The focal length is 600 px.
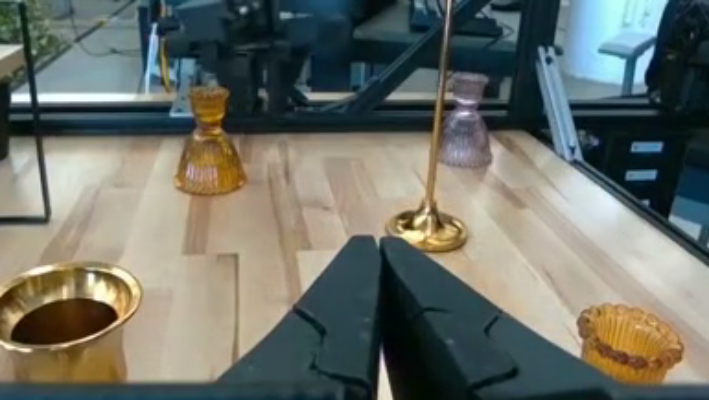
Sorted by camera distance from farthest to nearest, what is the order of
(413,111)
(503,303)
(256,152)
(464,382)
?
(413,111), (256,152), (503,303), (464,382)

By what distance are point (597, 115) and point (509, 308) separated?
468 millimetres

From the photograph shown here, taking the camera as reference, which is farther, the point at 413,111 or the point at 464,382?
the point at 413,111

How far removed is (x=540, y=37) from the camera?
0.736 meters

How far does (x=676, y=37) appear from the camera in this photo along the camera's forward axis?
800 mm

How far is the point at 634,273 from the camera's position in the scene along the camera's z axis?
47.2 centimetres

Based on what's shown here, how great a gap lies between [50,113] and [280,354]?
0.734m

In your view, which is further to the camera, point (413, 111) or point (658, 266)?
point (413, 111)

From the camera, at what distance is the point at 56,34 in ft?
1.954

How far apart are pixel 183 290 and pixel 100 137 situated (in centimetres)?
34.4

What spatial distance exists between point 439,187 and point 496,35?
1.569 ft

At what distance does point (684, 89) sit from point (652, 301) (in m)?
0.489

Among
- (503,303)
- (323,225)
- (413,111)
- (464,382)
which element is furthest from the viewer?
(413,111)

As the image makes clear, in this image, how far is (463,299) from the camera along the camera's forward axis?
0.264 ft

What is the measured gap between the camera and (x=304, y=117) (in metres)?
0.729

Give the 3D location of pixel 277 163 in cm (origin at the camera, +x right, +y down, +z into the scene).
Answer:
(-8.3, -4.0, 63.4)

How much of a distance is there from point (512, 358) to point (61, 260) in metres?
0.440

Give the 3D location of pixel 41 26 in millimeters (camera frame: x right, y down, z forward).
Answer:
(-309, -170, 560)

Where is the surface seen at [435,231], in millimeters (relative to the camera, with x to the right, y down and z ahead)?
(66, 25, 497)

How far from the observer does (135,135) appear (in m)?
0.688

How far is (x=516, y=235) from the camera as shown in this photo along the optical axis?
518 mm

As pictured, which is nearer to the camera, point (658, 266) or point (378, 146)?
point (658, 266)

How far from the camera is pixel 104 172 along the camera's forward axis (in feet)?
1.912
